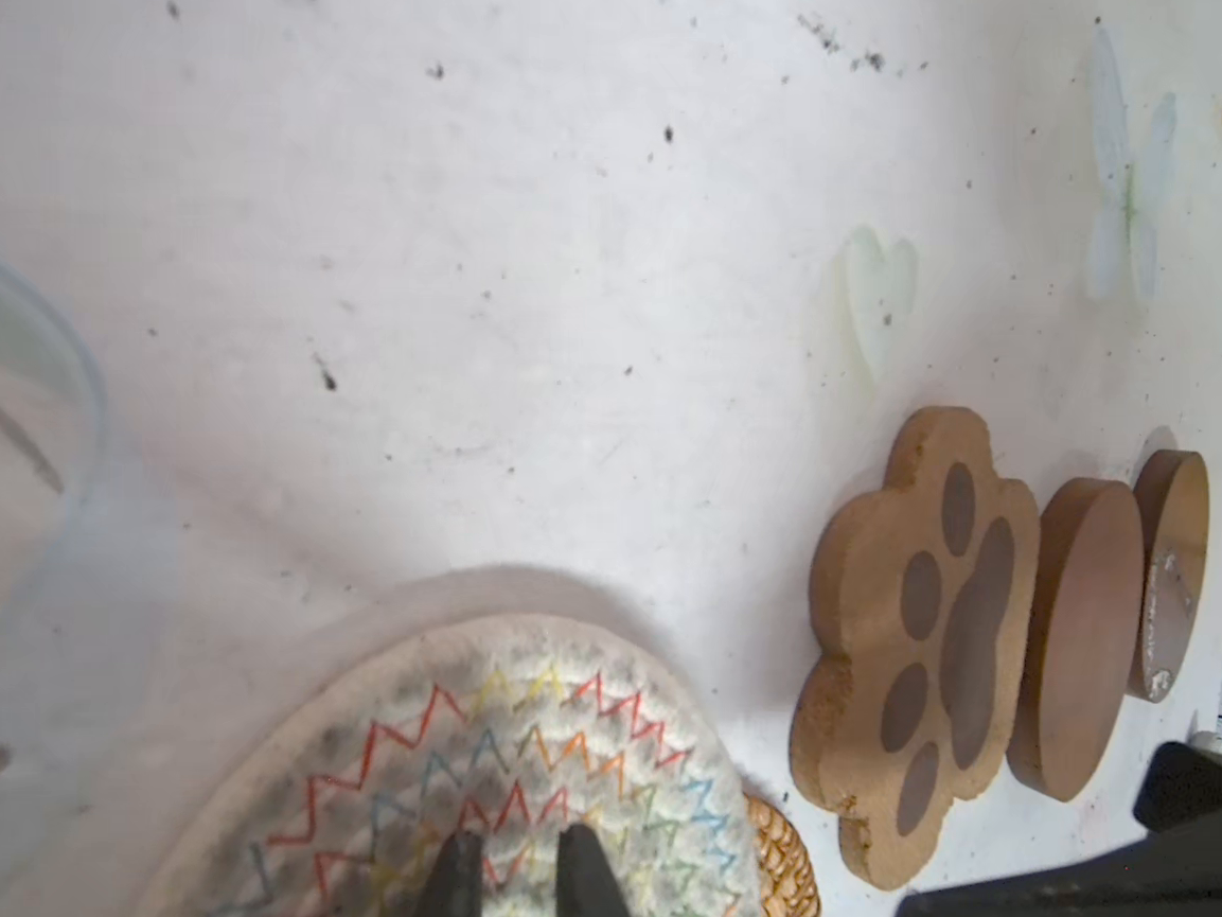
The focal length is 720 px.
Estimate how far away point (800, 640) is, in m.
0.161
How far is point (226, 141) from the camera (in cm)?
8.0
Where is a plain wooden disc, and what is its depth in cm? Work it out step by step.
Pixel: (1090, 550)
Edges: (1057, 798), (1101, 480)
Apparent size = sqrt((1101 - 1057)^2 + (798 - 480)^2) = 321 px
Actual size: about 10.6 cm
Distance = focal length * actual size / apparent size = 720 * 10.6 / 321 = 23.8 cm
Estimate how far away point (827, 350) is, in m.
0.155
